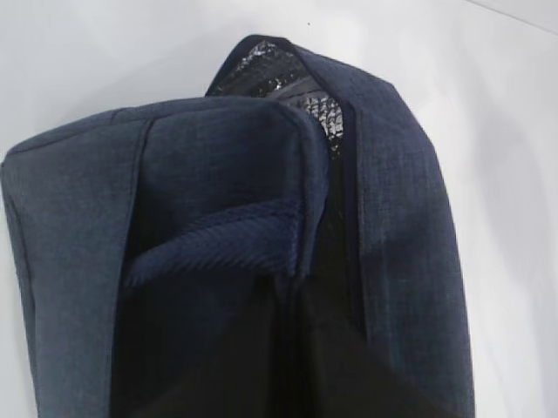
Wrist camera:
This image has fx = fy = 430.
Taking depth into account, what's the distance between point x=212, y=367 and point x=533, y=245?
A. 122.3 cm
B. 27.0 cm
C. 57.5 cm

C.

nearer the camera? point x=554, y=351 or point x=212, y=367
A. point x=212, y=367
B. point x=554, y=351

A.

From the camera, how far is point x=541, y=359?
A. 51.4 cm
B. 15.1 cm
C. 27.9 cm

A.

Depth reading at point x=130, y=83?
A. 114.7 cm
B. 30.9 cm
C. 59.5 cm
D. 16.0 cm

B.

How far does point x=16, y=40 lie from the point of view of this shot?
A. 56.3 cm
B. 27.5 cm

B.

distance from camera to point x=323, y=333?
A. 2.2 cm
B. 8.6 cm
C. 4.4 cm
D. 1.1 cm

B.

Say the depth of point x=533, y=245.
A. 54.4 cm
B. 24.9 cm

A.

